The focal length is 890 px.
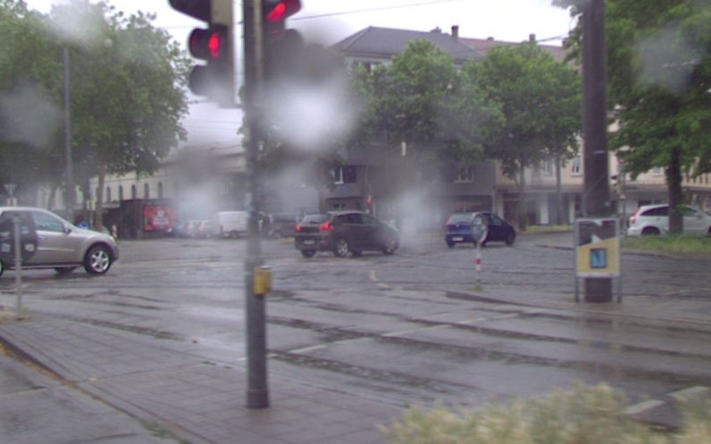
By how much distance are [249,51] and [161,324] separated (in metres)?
6.36

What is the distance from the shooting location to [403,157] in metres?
61.9

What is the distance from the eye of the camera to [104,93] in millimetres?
66598

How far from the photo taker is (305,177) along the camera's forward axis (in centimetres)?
6499

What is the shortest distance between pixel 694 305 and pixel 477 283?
3.42 m

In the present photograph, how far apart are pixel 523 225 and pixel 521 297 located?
6016 cm

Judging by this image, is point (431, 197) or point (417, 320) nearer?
point (417, 320)

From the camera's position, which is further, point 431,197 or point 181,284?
point 431,197

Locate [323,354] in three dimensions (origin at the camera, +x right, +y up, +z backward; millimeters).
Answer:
(-339, -1372, -9476)

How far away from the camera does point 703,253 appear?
2916 centimetres

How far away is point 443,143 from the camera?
6768 centimetres

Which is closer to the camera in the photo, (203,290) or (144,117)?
(203,290)

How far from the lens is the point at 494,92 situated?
2756 inches

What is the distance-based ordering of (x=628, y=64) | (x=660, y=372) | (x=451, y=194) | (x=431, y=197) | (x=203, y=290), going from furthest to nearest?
(x=451, y=194) > (x=431, y=197) > (x=628, y=64) > (x=203, y=290) > (x=660, y=372)

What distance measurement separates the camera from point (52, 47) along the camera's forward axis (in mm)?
65039

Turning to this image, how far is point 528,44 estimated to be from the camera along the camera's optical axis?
244 ft

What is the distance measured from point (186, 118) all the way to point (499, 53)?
2636 centimetres

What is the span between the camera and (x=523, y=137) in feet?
237

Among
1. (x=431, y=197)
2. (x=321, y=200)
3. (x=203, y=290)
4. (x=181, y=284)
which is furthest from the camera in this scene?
(x=431, y=197)

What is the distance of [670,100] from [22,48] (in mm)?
53408

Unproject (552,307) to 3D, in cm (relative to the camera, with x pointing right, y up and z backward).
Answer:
(289, -122, -1315)

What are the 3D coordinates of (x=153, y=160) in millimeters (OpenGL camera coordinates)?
(-17641, 5257, -78007)

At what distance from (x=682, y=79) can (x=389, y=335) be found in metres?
26.5
